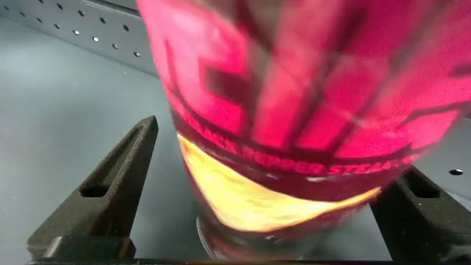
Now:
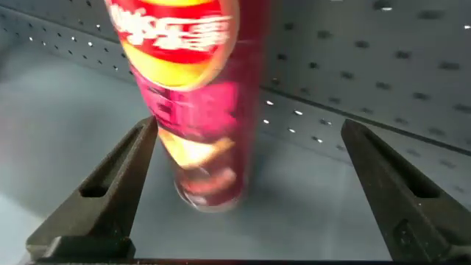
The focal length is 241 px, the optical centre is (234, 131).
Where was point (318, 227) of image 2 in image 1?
out of view
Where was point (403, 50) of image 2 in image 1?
out of view
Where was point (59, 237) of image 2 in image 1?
on the gripper
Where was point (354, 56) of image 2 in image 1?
out of view
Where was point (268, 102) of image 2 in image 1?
hidden
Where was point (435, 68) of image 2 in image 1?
out of view
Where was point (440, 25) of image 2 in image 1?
out of view
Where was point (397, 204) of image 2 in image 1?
on the gripper
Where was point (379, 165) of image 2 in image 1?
on the gripper
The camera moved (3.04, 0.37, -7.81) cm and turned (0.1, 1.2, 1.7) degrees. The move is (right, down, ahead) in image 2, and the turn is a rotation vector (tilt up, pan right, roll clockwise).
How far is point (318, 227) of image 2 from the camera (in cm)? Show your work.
Match in image 1: out of view, so can't triangulate
Depth ~ 23.3 cm
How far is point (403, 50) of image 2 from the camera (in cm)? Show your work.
Match in image 1: out of view, so can't triangulate
Depth ~ 19.1 cm
